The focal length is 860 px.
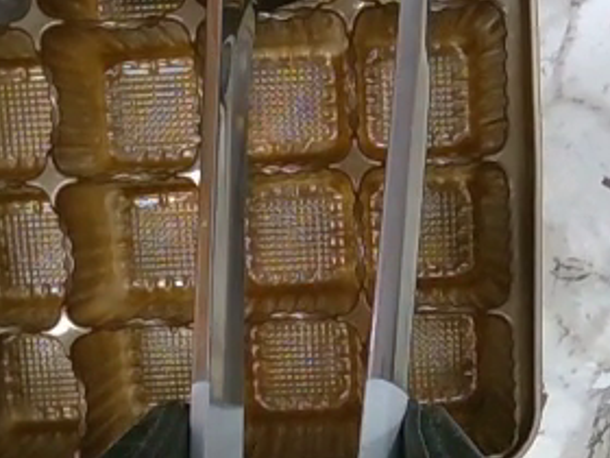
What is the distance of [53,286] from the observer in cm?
29.3

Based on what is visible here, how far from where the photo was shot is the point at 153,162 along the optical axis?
0.29 meters

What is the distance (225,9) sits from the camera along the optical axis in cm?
15.6

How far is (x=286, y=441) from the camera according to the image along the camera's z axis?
272 millimetres

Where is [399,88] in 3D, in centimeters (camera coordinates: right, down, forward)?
(1.6, -2.3, 14.7)

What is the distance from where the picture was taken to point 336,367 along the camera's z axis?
0.29 metres

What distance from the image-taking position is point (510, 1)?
0.23 meters

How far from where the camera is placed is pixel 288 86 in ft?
0.94

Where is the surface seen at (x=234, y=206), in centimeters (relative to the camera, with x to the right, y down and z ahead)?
(-1.2, -0.4, 14.4)

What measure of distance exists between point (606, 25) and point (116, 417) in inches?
8.13

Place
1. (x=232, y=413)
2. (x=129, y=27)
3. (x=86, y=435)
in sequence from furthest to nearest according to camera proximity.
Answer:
(x=129, y=27), (x=86, y=435), (x=232, y=413)

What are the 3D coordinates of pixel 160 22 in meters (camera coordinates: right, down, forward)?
(-0.045, -0.064, 0.276)

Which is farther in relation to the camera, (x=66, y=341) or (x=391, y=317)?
(x=66, y=341)

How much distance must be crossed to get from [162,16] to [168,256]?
7.6cm

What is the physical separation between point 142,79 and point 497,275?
0.13 meters

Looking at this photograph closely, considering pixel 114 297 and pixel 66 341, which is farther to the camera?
pixel 114 297

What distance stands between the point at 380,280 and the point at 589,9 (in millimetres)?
188

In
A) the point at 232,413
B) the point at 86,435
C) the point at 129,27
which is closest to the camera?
the point at 232,413

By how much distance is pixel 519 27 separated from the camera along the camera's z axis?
234mm

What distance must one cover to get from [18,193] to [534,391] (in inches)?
7.09

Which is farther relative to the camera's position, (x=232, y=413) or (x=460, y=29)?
(x=460, y=29)

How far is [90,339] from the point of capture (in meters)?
0.28

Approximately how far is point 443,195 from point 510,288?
5.6 centimetres
